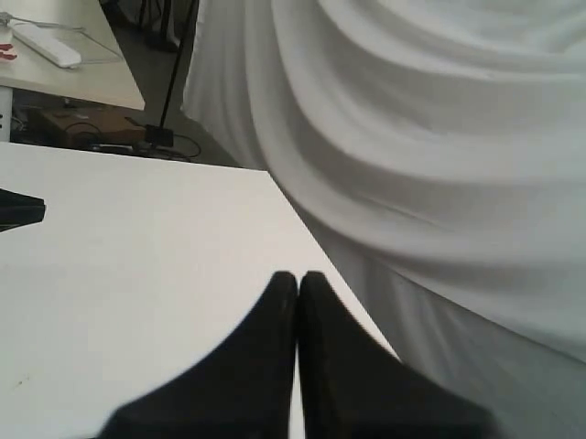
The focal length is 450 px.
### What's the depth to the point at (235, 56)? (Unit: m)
about 2.19 meters

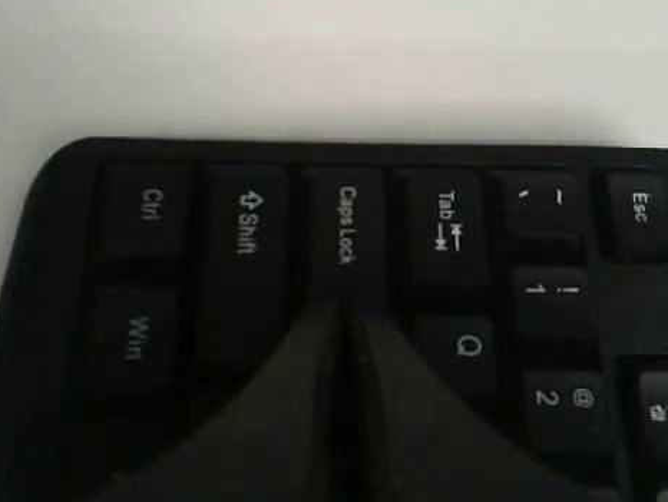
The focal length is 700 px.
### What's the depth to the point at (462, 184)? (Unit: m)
about 0.14 meters

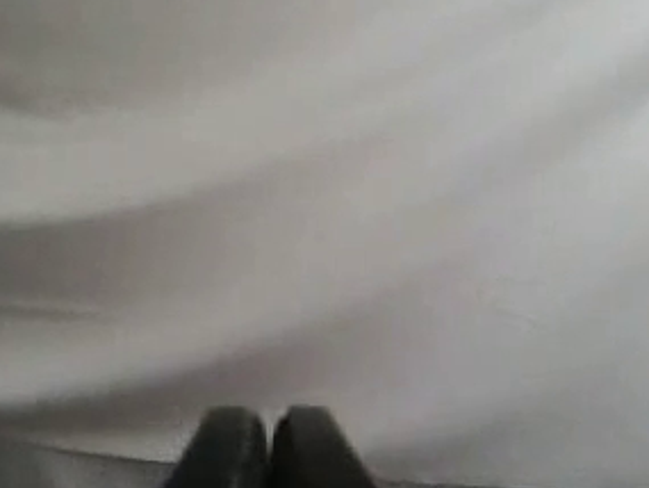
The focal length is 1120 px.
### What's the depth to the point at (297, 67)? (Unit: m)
about 1.24 meters

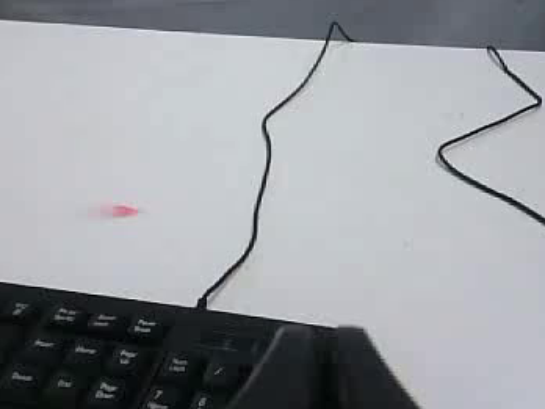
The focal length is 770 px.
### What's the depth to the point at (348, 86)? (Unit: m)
about 0.60 meters

